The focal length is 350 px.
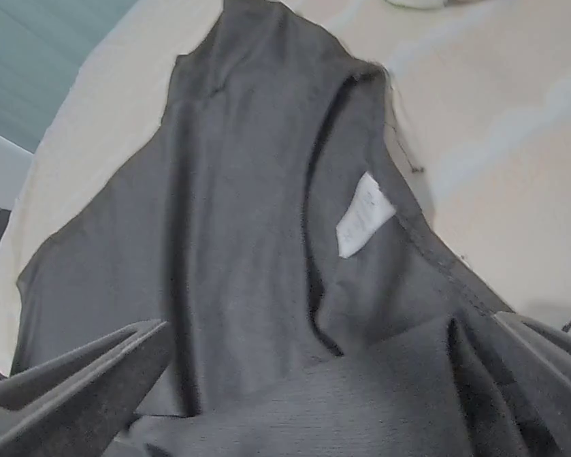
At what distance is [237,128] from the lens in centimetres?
24.8

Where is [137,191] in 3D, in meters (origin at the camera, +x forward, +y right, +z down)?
(0.325, -0.141, -0.031)

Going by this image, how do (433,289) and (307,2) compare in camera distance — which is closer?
(433,289)

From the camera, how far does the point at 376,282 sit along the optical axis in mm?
137

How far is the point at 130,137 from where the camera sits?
0.416 metres

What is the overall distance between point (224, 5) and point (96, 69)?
884mm

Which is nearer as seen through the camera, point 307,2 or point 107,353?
point 107,353

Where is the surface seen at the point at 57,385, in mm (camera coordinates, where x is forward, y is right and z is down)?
(64, -45, 33)

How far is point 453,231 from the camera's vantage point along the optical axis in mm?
130

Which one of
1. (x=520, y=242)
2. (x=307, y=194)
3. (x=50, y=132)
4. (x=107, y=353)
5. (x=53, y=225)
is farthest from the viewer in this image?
(x=50, y=132)

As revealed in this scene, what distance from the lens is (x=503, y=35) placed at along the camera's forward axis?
0.440ft

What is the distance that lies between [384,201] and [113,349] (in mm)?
104

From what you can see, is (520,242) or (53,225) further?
(53,225)

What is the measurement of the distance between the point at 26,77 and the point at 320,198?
2.343m

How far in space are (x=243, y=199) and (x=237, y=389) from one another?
10.6 centimetres

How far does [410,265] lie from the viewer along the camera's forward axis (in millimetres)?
133

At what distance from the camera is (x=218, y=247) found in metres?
0.218

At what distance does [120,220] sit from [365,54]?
10.57 inches

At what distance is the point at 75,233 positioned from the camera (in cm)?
40.6

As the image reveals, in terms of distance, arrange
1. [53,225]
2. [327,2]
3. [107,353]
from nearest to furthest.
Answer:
[107,353], [327,2], [53,225]

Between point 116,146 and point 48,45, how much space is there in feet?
5.743

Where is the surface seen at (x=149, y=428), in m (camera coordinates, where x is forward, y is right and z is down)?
(0.186, -0.076, 0.113)

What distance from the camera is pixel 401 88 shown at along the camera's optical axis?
0.545 ft
